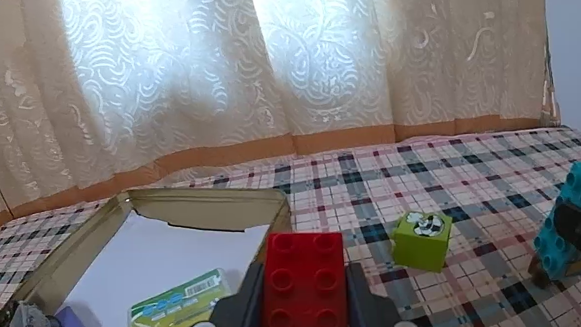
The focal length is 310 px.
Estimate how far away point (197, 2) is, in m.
0.304
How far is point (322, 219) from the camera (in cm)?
29.5
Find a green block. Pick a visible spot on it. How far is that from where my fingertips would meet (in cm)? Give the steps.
Where the fingertips would meet: at (303, 274), depth ≈ 13.1 cm
Green block: at (419, 235), depth ≈ 20.5 cm
Forward = object depth - fingertip depth = 20.5 - 13.1 = 7.4 cm
Right of the fingertips ≈ 8.2 cm
Down from the fingertips ≈ -0.6 cm
Distance = √(forward² + right² + down²) = √(7.4² + 8.2² + (-0.6)²) = 11.1 cm
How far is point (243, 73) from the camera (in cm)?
35.7
